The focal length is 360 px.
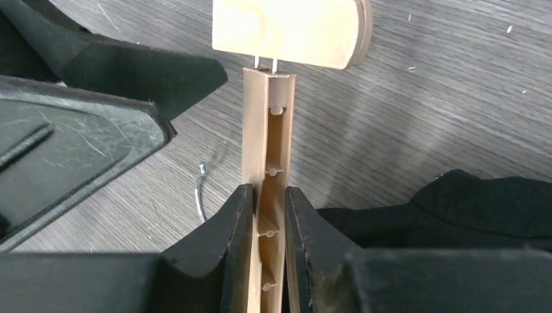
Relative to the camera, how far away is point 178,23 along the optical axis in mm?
248

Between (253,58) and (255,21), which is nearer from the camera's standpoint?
(255,21)

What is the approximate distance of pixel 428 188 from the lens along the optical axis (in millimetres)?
173

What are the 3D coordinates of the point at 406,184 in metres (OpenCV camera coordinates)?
(0.065, 0.014, 0.181)

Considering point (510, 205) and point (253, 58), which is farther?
point (253, 58)

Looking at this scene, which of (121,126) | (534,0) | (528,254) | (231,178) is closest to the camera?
(528,254)

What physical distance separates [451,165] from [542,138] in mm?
37

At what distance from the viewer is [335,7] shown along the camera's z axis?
109 millimetres

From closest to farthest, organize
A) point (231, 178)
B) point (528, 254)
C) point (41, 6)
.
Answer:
point (528, 254) < point (41, 6) < point (231, 178)

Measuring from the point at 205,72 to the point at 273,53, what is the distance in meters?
0.07

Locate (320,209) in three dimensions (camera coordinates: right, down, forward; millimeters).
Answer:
(25, 30, 204)

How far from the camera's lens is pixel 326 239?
0.09 meters

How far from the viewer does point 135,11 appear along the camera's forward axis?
26.7 cm

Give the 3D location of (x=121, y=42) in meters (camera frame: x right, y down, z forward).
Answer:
(-0.077, -0.057, 0.179)

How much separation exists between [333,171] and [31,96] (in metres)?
0.14

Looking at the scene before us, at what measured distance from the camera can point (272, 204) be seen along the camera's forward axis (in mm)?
140

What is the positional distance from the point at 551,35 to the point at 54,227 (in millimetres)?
391

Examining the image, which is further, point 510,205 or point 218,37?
point 510,205

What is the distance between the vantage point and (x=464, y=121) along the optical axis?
0.547ft

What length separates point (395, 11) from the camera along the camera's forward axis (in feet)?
0.58

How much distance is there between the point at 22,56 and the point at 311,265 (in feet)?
0.60

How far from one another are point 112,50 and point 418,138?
0.514ft

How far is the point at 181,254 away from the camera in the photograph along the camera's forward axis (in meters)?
0.08
